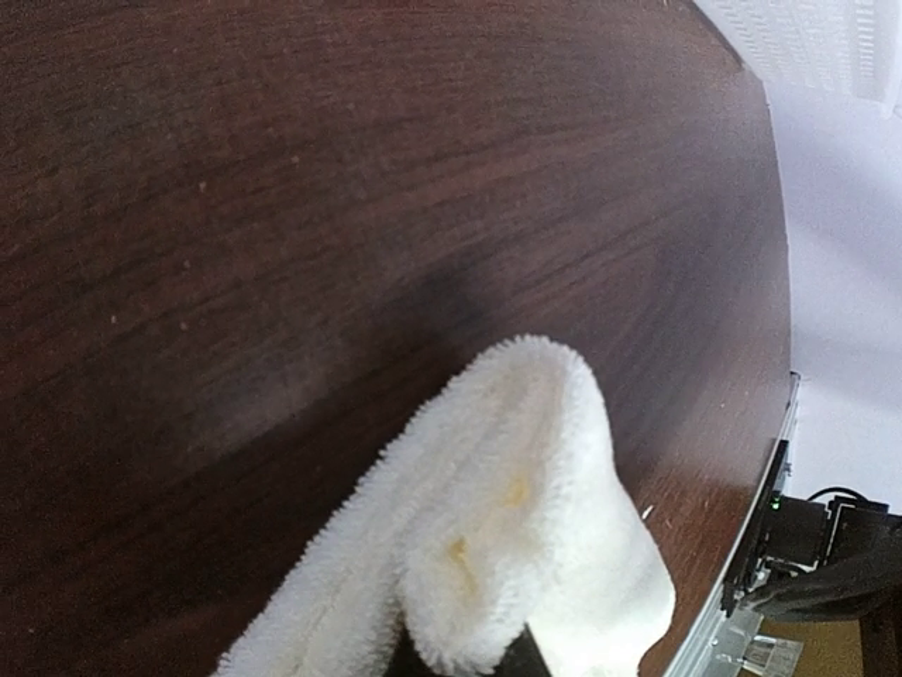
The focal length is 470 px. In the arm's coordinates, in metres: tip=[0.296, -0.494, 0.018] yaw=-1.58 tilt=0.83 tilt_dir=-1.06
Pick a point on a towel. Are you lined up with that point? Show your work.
Towel: pixel (493, 522)
Going straight down, the gripper lands at: (437, 581)
Error right in the image ≈ -0.012 m (measured parallel to the ground, though from here the point appears right of the landing spot)
Error up in the image ≈ 0.028 m
Image right, in the arm's axes = (cos(yaw), sin(yaw)) = (cos(-1.58), sin(-1.58)) = (-0.009, -1.000)
Image up, in the arm's axes = (-sin(yaw), cos(yaw)) = (1.000, -0.009)
Move = error right × image right + error up × image up = -0.012 × (-0.009, -1.000) + 0.028 × (1.000, -0.009) = (0.028, 0.012) m
Target = tip + move = (0.296, -0.494) + (0.028, 0.012) = (0.324, -0.482) m
Length of the move = √(0.028² + 0.012²) = 0.030 m
Lined up (within 0.02 m)? 0.030 ≥ 0.02, so no
